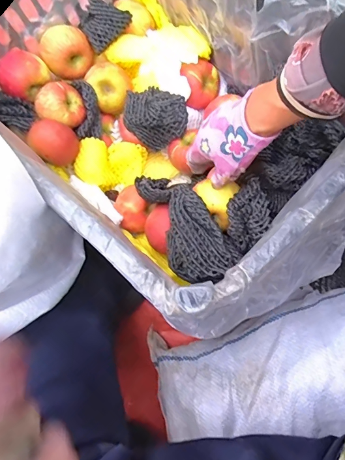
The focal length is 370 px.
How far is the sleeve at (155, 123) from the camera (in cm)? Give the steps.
Opposite edges: (123, 119), (188, 119)
Real span ≈ 9.5 cm
Apparent span = 188 - 123 = 65 px
Depth = focal length * real span / apparent span = 370 * 9.5 / 65 = 54.1 cm
